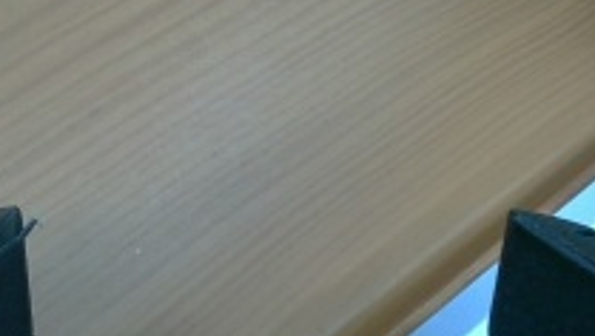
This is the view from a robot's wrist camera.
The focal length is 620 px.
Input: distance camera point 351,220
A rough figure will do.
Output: Close to 138 millimeters.
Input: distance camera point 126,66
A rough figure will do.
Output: Close to 147 millimeters.
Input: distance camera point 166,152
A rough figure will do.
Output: Close to 138 millimeters.
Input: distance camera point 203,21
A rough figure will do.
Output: Close to 157 millimeters.
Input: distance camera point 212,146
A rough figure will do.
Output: Close to 140 millimeters.
